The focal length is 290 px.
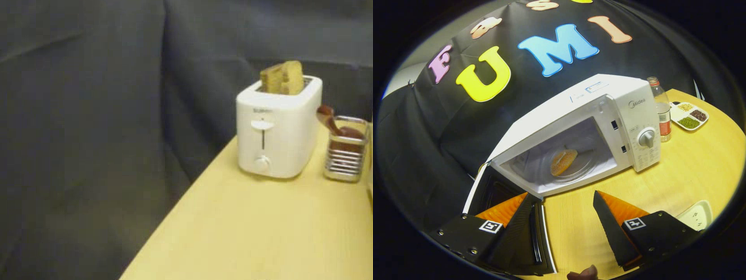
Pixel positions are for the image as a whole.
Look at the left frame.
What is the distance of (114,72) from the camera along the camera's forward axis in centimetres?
73.4

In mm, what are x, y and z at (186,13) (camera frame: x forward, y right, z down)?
(824, -44, -434)

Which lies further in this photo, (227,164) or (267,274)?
(227,164)

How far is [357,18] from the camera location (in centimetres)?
67.1

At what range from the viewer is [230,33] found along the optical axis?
0.82 metres

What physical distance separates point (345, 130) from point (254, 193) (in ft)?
0.72

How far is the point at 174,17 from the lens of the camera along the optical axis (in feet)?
2.73

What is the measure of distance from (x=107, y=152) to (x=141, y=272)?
43.0cm

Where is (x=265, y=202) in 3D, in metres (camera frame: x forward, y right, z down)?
(0.479, 0.135, 0.125)

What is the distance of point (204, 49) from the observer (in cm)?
86.1

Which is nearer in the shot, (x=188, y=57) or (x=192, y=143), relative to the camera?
(x=188, y=57)

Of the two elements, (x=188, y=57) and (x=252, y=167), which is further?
(x=188, y=57)

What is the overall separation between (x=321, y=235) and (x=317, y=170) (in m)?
0.20

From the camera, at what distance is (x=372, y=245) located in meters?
0.33

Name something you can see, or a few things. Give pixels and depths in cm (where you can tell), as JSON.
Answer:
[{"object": "wire utensil holder", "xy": [343, 151]}, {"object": "white toaster", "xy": [275, 127], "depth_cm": 48.1}]

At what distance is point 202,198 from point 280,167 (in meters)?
0.16

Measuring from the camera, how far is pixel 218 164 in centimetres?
61.4

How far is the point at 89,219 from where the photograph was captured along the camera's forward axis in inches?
27.85
